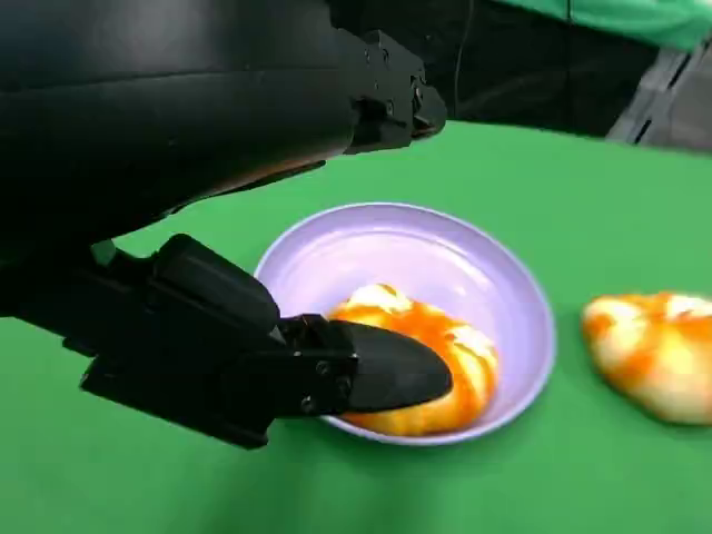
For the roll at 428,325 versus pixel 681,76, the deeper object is pixel 681,76.
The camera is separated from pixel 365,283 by 32 cm.
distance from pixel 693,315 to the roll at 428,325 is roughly 18 cm
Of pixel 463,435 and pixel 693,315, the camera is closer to pixel 463,435.
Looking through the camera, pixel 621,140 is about 88 cm away.
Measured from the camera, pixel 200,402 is 10 cm away.
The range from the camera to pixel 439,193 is 43 cm.
